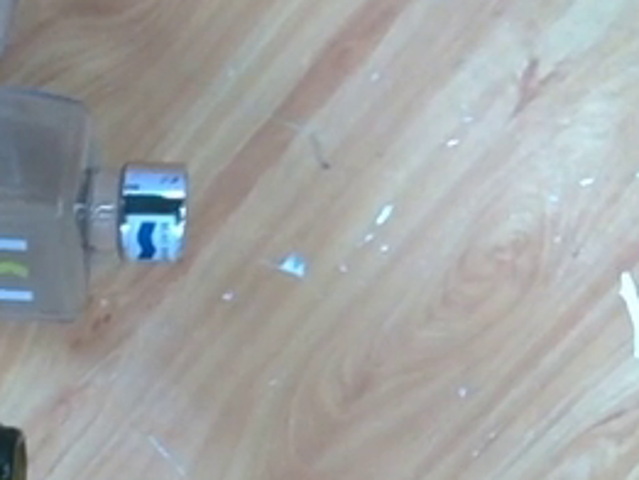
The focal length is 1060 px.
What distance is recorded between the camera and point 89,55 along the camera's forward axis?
1.404 feet

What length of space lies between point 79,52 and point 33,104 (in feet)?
0.28

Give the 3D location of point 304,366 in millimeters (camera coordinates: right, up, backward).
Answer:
(-8, -52, -438)

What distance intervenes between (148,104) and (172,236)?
9.9 centimetres

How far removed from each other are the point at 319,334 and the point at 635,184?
5.35 inches

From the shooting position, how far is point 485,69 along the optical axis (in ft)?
1.45

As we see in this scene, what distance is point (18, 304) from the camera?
0.35 m

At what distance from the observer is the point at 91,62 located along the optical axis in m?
0.43

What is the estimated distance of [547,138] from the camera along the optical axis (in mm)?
446

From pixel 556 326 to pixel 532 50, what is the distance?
10.9 cm

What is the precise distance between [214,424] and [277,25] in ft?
0.53

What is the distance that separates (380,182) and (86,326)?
0.13 metres

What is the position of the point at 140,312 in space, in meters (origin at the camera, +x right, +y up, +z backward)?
(-0.074, -0.030, -0.431)

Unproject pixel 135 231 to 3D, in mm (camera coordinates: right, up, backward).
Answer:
(-62, 3, -349)

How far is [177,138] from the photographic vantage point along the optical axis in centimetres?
43.2

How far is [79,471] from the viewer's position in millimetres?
429

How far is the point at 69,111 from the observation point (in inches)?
13.74

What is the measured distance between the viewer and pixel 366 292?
440 mm
